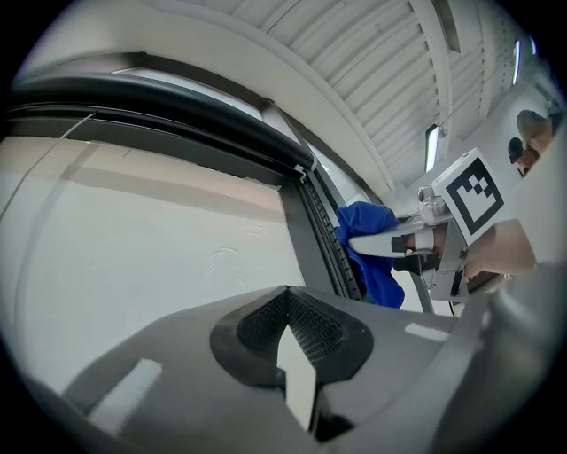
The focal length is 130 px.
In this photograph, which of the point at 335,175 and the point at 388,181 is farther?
the point at 388,181

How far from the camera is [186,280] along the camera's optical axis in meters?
0.120

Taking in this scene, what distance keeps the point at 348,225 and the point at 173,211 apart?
23.6 cm

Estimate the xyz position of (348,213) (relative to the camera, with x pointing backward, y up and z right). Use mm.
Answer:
(-175, 15, 86)

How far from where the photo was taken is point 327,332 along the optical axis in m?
0.062

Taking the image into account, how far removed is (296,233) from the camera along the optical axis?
10.10 inches

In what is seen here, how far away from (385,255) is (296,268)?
0.144 m

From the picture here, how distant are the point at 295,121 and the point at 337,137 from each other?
19.25 inches

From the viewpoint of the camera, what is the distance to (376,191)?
2.208m

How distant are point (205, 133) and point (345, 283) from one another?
29.1cm

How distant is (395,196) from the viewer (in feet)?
7.830

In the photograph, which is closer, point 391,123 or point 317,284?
point 317,284

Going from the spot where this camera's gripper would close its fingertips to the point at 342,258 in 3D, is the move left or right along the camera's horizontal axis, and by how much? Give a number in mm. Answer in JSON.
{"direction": "right", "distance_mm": 76}

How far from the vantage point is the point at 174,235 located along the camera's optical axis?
13.5 centimetres

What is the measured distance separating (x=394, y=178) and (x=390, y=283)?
130.03 inches

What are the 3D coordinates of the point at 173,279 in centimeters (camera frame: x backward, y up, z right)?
(-11.2, -5.9, -12.0)

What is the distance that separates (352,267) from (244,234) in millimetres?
170

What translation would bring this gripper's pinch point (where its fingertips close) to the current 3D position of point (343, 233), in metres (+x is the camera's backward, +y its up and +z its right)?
(-0.072, 0.040, 0.073)

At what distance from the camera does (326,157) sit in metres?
1.234

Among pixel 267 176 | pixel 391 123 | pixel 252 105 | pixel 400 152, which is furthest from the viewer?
pixel 400 152

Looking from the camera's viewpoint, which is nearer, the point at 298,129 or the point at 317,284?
the point at 317,284

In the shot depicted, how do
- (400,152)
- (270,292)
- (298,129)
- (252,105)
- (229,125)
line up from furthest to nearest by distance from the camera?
(400,152)
(298,129)
(252,105)
(229,125)
(270,292)

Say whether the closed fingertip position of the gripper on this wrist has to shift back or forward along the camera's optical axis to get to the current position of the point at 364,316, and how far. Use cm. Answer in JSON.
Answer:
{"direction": "back", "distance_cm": 5.2}

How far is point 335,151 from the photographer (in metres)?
1.287

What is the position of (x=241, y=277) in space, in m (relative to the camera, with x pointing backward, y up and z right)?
(-0.163, -0.070, -0.058)

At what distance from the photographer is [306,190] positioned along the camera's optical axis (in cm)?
26.1

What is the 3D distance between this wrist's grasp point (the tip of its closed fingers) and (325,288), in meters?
0.107
